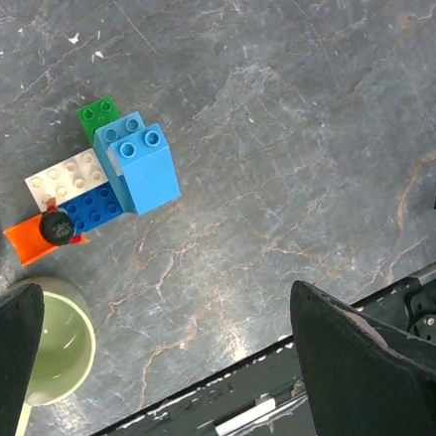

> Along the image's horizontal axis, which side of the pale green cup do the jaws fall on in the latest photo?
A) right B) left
A
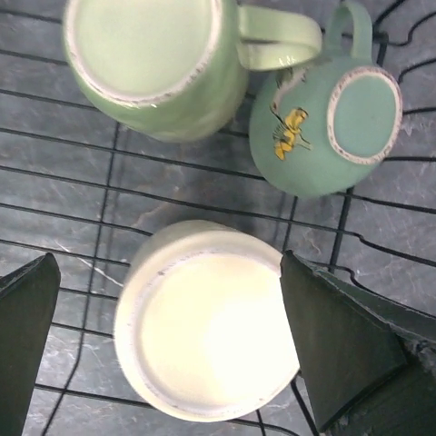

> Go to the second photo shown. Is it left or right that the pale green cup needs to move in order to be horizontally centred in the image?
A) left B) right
A
